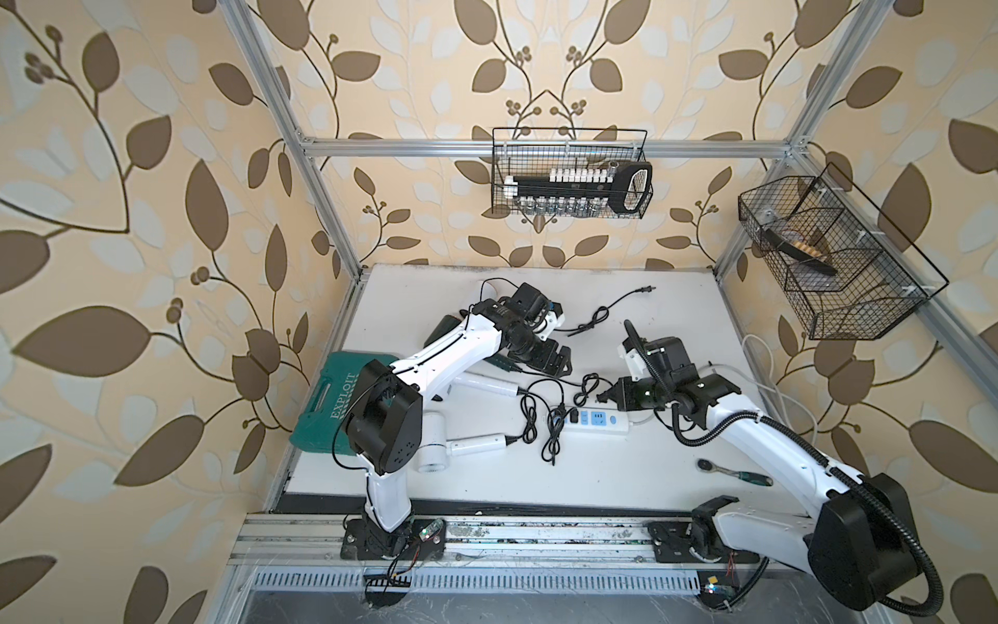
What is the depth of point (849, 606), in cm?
42.0
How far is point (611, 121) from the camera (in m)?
0.90
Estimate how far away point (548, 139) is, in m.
0.94
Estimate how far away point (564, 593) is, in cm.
70.0
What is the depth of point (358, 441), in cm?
50.4
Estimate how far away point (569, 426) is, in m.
0.88
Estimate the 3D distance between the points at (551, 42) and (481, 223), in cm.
48.6
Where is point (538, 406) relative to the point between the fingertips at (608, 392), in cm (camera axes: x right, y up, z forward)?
-14.9, -5.2, 8.6
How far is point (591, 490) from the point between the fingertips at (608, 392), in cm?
20.6
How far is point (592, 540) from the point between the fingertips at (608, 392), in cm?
29.3
